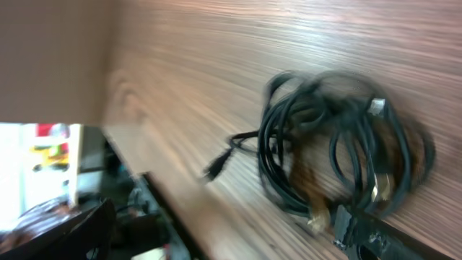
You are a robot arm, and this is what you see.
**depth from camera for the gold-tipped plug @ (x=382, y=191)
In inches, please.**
7.1 inches

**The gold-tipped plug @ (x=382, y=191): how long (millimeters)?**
21 millimeters

